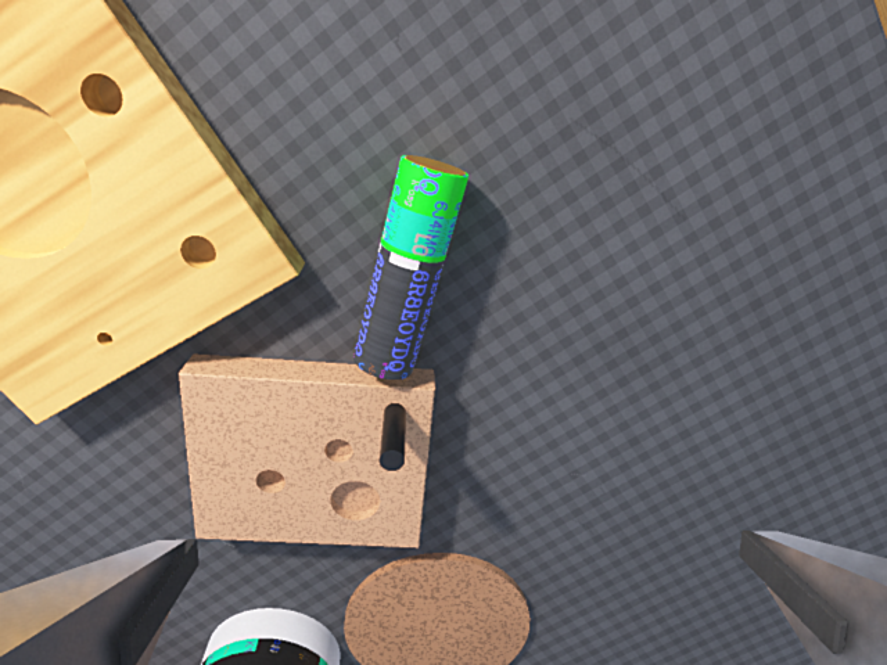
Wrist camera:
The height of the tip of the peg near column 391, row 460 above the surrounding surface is 2.8 centimetres.
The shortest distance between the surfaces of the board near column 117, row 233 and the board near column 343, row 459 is 0.8 centimetres.
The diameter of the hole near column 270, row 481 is 1.1 centimetres.
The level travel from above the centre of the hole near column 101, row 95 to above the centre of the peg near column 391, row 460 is 13.0 centimetres.
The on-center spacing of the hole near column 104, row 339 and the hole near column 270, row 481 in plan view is 7.5 centimetres.
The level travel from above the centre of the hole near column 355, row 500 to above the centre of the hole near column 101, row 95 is 15.6 centimetres.
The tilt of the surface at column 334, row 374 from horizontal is 90°.
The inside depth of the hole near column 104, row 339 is 0.5 centimetres.
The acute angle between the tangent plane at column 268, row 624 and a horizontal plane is 90°.
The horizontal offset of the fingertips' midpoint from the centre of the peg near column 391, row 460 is 4.3 centimetres.
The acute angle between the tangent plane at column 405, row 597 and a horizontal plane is 0°.
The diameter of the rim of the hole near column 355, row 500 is 1.9 centimetres.
